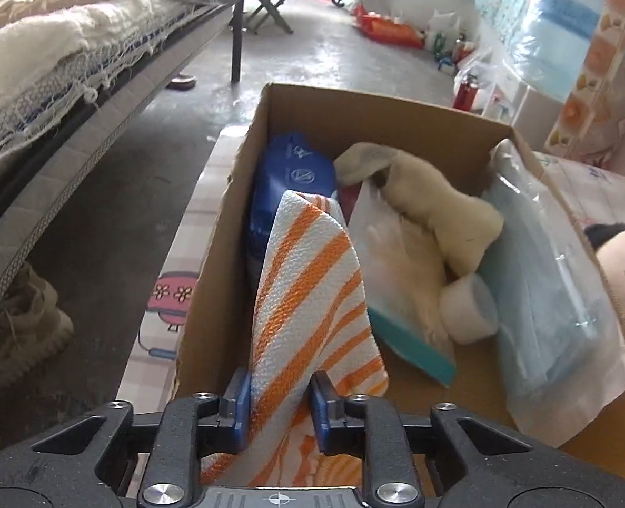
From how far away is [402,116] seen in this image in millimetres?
298

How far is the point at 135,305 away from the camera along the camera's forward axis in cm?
71.4

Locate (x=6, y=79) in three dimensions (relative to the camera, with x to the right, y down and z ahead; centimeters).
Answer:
(-30.2, -18.8, 28.4)

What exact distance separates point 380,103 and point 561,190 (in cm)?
31.2

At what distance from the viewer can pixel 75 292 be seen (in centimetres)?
71.0

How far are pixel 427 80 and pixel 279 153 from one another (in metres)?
1.785

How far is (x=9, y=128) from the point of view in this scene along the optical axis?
0.949ft

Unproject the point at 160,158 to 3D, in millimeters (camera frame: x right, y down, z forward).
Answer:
(-426, -277, 1047)

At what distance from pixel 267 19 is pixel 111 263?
2011 millimetres

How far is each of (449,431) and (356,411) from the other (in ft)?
0.086

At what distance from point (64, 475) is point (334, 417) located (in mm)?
67

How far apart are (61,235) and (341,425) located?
937 millimetres

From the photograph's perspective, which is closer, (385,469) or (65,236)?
(385,469)

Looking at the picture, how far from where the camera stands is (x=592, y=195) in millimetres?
453

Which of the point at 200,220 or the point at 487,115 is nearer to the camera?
the point at 200,220

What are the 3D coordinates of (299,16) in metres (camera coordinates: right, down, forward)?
(-0.054, -1.597, 2.311)

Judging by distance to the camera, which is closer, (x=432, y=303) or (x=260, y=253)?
(x=260, y=253)

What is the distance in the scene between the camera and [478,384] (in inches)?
9.52

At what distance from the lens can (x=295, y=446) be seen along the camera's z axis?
0.407 ft

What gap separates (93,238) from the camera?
0.812 meters

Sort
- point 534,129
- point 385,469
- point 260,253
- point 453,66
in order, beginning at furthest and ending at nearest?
point 453,66
point 534,129
point 260,253
point 385,469

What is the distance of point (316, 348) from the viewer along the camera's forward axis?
13.0 cm

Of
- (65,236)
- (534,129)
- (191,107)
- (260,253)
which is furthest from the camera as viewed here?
(191,107)
